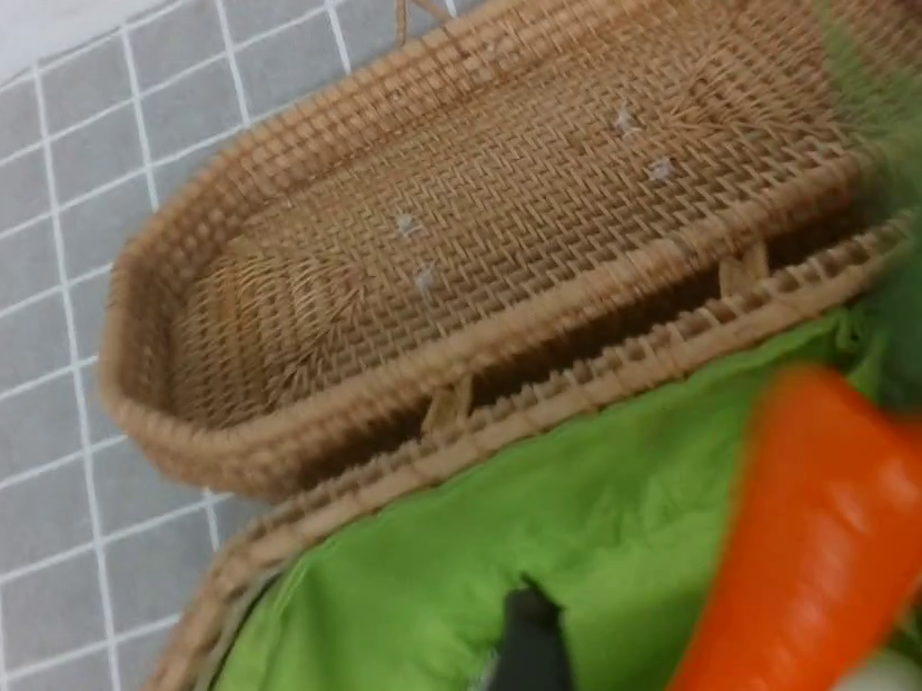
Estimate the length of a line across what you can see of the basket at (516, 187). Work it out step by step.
True span ≈ 25.4 cm
Edges: (100, 382), (822, 49)
Span in the image = √((822 - 100)² + (382 - 49)²) = 795 px
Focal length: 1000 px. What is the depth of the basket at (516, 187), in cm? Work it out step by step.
Distance from the camera = focal length · true span / span in the image = 1000 · 25.4 / 795 = 31.9 cm
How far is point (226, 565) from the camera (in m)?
0.235
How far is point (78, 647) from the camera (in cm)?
38.6
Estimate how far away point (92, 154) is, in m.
0.469
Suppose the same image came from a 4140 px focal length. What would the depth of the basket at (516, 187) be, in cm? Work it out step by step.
Distance from the camera = focal length · true span / span in the image = 4140 · 25.4 / 795 = 132.3 cm
